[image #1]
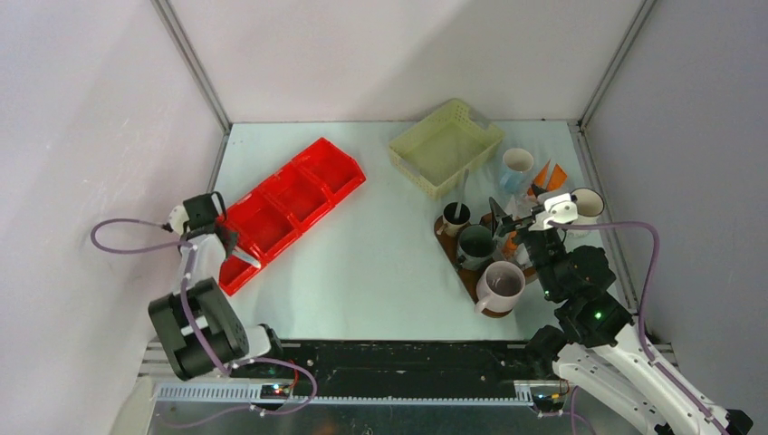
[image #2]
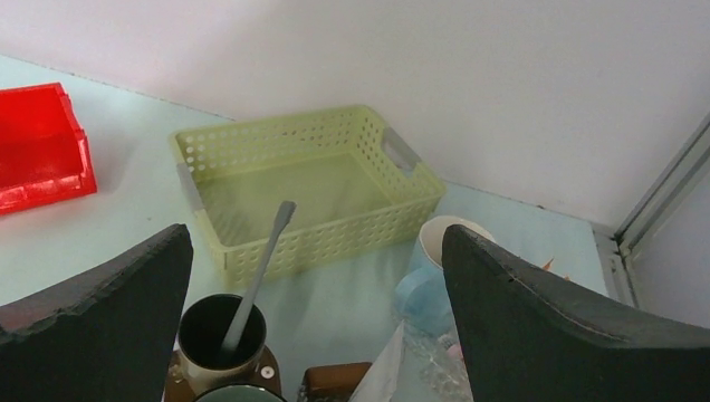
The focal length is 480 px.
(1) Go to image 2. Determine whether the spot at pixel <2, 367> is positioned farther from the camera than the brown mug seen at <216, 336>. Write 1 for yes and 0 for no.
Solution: 0
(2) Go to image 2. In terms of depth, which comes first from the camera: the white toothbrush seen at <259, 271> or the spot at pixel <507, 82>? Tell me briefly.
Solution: The white toothbrush seen at <259, 271> is nearer the lens.
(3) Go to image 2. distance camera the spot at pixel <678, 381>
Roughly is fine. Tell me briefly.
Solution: 0.06 metres, roughly.
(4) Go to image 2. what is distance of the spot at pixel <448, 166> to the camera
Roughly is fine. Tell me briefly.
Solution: 0.76 metres or so.
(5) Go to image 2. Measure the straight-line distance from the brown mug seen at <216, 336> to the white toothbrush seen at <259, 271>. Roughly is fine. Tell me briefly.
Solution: I get 0.07 metres.
